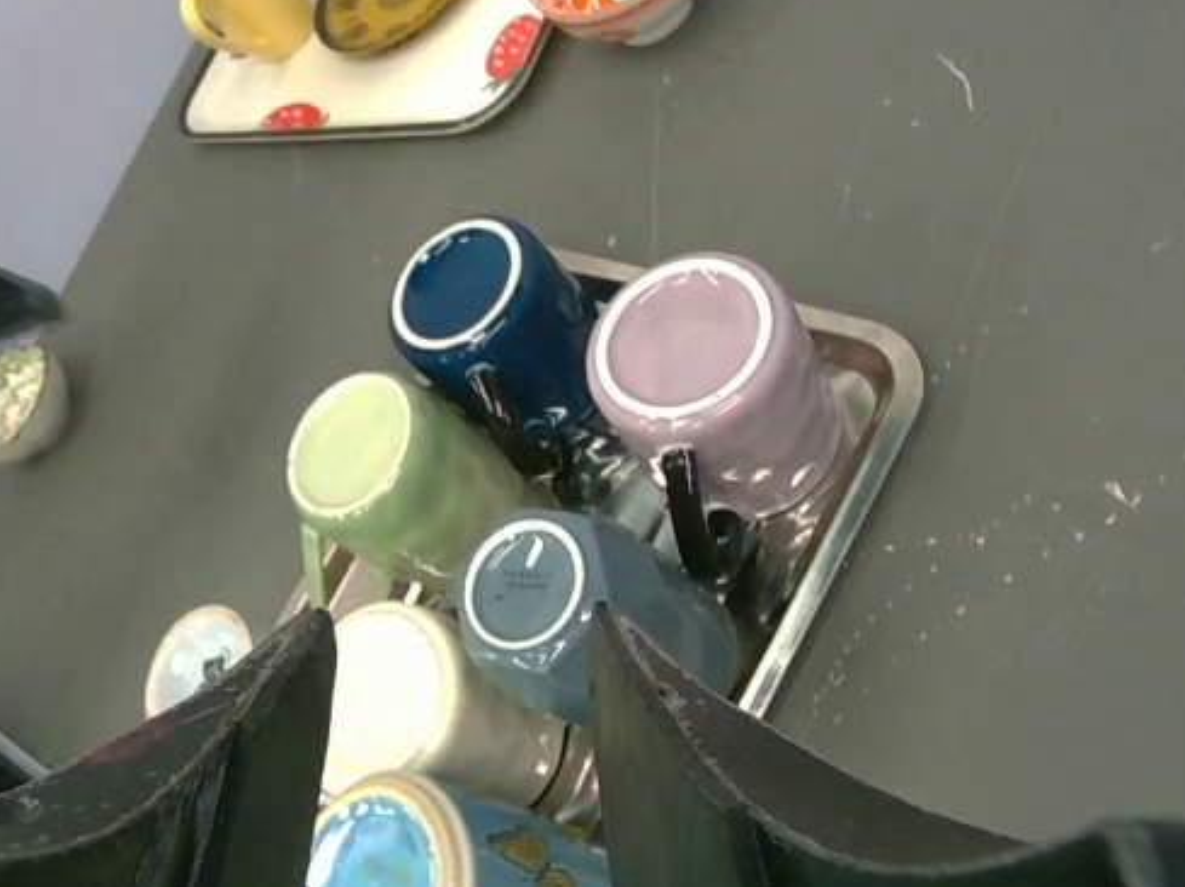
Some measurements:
> Sanity check: how long is the dark blue mug near (493, 323) really?
12 centimetres
> Guess the length of the lilac mug near (708, 379).
12 centimetres
> Jaw opening for the dark blue mug near (493, 323)?
8 centimetres
> In this image, is the lilac mug near (708, 379) narrower than 3.4 centimetres?
no
